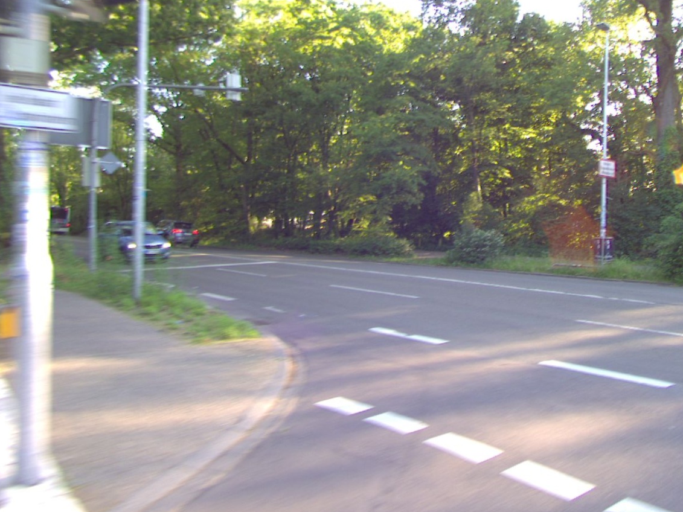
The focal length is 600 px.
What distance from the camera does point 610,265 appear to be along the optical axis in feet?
65.8

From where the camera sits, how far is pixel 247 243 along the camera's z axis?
38797mm

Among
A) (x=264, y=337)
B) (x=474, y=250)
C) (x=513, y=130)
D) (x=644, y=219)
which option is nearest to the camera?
(x=264, y=337)

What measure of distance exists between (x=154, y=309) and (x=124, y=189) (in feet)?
161

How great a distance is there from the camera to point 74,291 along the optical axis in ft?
39.2

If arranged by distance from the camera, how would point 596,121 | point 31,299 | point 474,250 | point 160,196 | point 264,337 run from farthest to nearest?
1. point 160,196
2. point 596,121
3. point 474,250
4. point 31,299
5. point 264,337

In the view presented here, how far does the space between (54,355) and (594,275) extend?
59.0 ft

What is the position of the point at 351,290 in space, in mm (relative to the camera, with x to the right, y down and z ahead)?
(246, 757, 13928)

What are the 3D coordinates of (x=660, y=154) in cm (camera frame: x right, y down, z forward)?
(1393, -428, 2514)

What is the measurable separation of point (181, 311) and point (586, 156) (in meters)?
24.2

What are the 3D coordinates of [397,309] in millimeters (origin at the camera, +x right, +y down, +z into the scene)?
(1023, 931, 10812)

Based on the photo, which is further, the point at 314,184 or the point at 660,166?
the point at 314,184

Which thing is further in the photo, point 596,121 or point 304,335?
point 596,121

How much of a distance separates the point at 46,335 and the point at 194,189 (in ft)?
129

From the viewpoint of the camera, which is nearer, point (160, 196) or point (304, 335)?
point (304, 335)

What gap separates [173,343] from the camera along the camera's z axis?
24.5 feet

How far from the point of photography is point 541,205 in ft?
101

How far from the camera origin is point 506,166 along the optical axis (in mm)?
37139

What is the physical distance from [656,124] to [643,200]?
417cm

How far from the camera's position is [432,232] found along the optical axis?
38.1 metres

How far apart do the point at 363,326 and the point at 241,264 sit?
12.7 metres

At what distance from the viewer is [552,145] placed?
1279 inches

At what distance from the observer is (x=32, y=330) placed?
7507 mm
